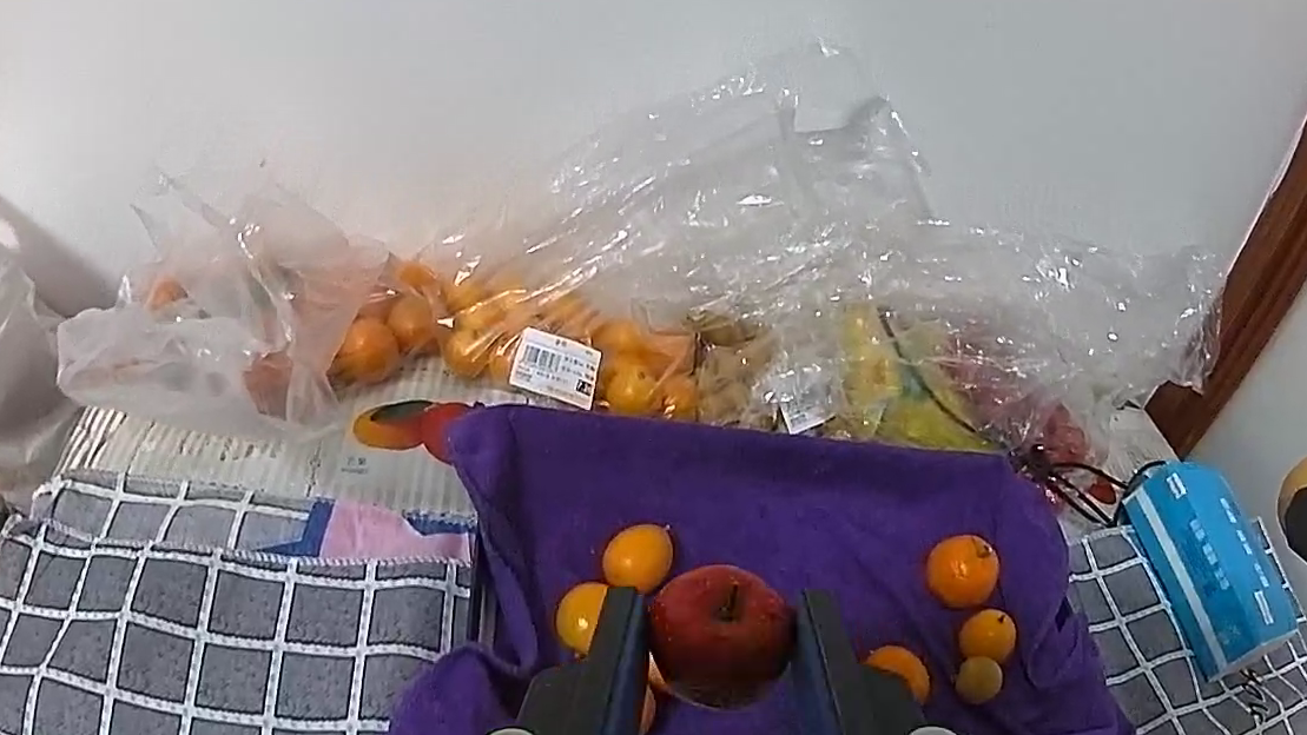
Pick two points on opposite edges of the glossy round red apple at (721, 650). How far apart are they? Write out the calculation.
Actual size ≈ 2.4 cm
Edges: (721, 564), (721, 708)
Apparent size = 708 - 564 = 144 px
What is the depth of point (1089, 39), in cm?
42.9
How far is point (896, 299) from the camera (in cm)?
45.5
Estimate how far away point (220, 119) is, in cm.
37.6
